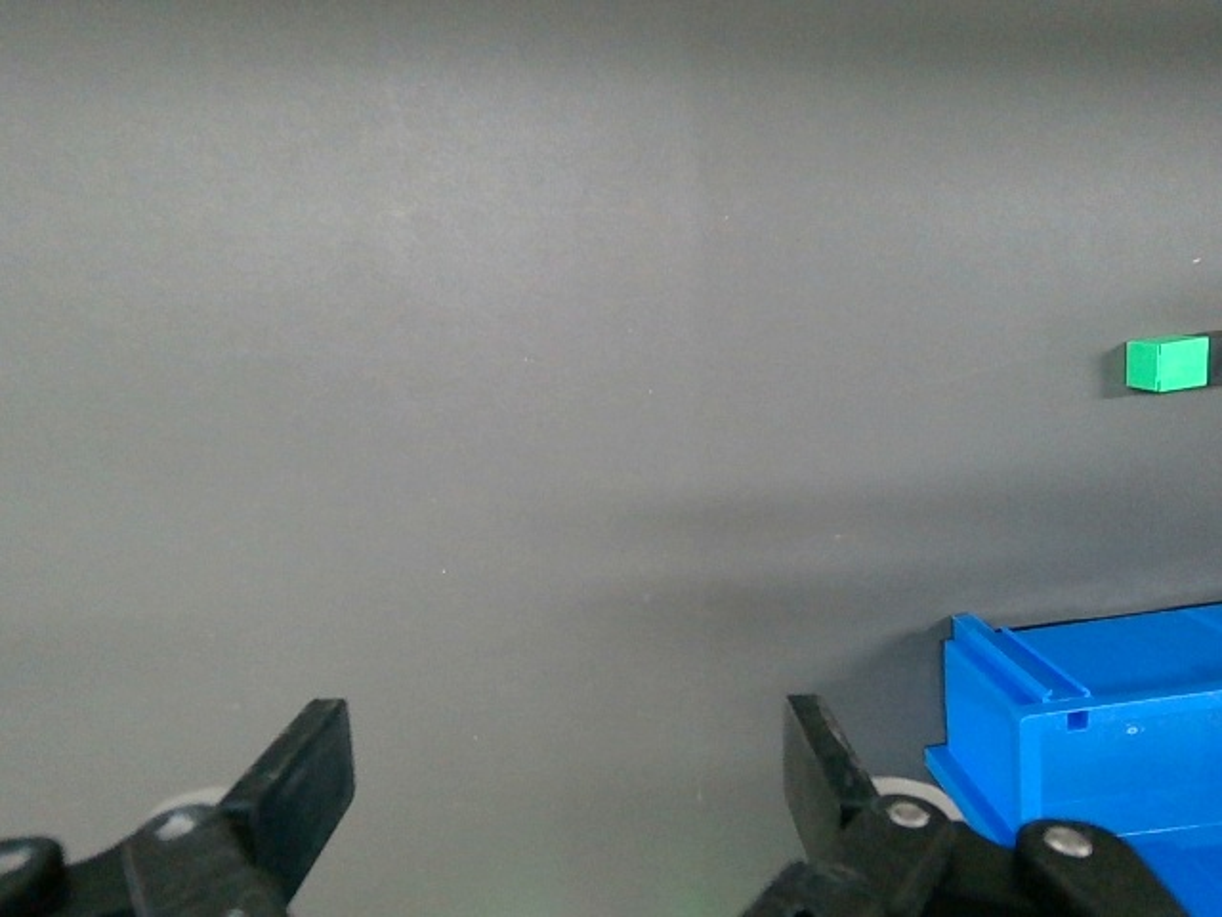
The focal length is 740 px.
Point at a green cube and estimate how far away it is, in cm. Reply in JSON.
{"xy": [1159, 363], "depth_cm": 52.5}
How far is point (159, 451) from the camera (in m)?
0.557
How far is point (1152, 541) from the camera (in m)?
0.587
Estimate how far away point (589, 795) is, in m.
0.621
